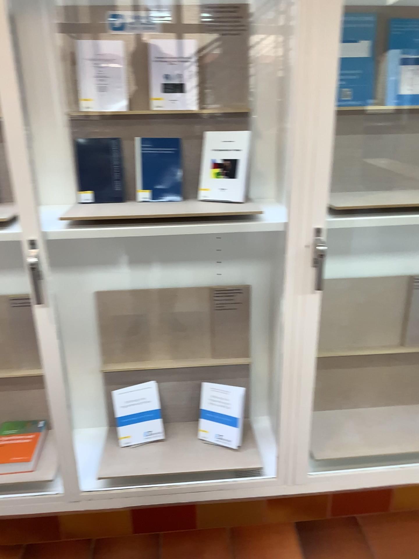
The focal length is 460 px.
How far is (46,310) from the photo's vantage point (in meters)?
1.43

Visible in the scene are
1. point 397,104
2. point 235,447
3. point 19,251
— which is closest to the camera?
point 19,251

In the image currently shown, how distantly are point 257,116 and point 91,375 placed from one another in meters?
1.20

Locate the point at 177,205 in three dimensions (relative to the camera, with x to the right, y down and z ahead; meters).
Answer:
(-0.10, -0.21, 1.42)

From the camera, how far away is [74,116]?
153 cm

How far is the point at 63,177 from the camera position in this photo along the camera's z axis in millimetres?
1606

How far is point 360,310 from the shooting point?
1.91m

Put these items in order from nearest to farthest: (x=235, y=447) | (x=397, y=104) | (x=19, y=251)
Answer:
1. (x=19, y=251)
2. (x=397, y=104)
3. (x=235, y=447)

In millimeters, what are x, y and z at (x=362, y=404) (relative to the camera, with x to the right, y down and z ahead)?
(669, 568, 2018)

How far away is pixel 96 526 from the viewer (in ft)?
5.52

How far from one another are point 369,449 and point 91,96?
5.39 feet

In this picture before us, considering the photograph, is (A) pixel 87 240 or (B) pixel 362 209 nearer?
(B) pixel 362 209

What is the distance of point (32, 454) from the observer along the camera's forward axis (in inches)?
68.1

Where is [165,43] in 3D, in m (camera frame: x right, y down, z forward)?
(-0.14, -0.73, 1.48)

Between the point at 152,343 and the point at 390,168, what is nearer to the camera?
the point at 390,168

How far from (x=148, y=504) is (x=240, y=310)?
2.59 feet

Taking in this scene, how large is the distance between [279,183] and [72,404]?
1.23 m

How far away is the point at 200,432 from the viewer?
1819 millimetres

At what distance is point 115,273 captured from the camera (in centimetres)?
177

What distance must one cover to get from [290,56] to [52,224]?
0.84m

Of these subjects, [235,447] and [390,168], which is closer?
[390,168]

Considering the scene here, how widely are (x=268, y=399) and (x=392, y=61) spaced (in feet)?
4.14

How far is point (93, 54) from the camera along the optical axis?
1481 millimetres
